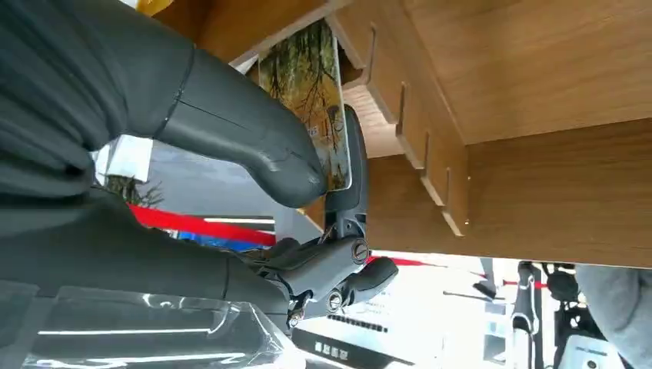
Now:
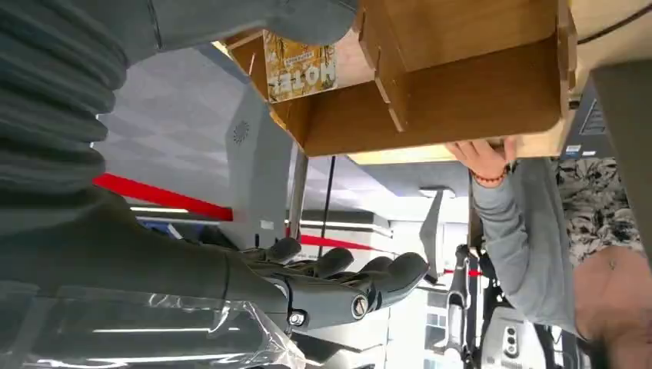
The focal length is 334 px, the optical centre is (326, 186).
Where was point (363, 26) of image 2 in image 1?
[404, 112]
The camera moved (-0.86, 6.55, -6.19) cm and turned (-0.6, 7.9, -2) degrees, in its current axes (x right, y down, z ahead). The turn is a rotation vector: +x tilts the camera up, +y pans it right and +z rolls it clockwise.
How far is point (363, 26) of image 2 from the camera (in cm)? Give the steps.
Match in image 1: (404, 112)
Lens distortion: small
Without the rotation = (404, 112) rotated by (0.6, -7.9, 2) degrees = (359, 112)
Shift in y = 112 − 26 = 86 px
Pixels from centre = 112 − 186 = -74 px
Depth = (focal length × move down − pixels from centre × move ahead) ÷ shift = (334 × 6.55 − (-74) × (-6.19)) ÷ 86 = (2187.7 − 458.06) ÷ 86 = 1729.64 ÷ 86 = 20.1 cm
